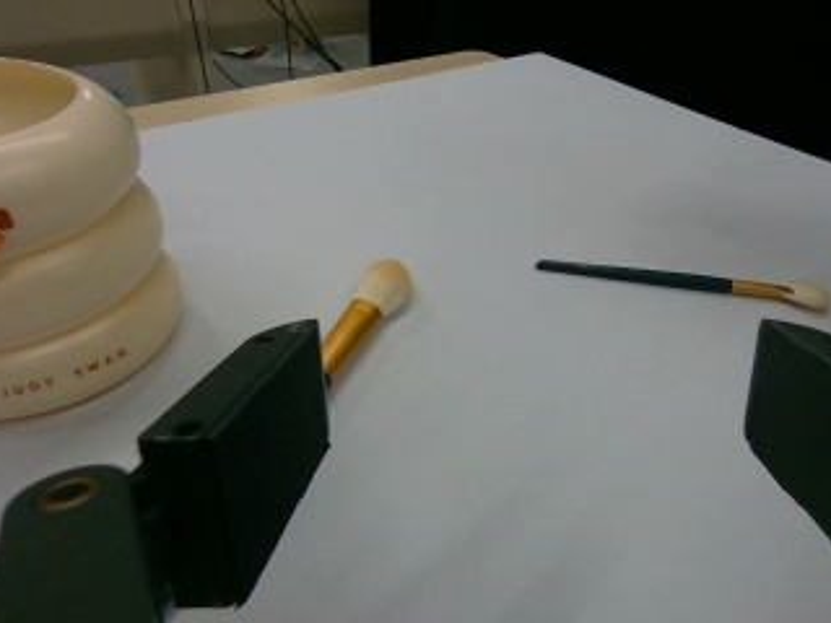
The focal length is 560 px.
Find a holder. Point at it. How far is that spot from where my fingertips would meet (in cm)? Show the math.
Where the fingertips would meet: at (544, 344), depth: about 11.2 cm
Holder: at (35, 260), depth: about 16.9 cm
Ahead = object depth - fingertip depth = 16.9 - 11.2 = 5.7 cm
Right of the fingertips: about -14.9 cm
Down from the fingertips: about -2.2 cm
Straight-line distance = sqrt(ahead^2 + right^2 + down^2) = sqrt(5.7^2 + (-14.9)^2 + (-2.2)^2) = 16.1 cm
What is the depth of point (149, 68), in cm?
166.8
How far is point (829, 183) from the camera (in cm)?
44.3
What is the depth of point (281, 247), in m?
0.298
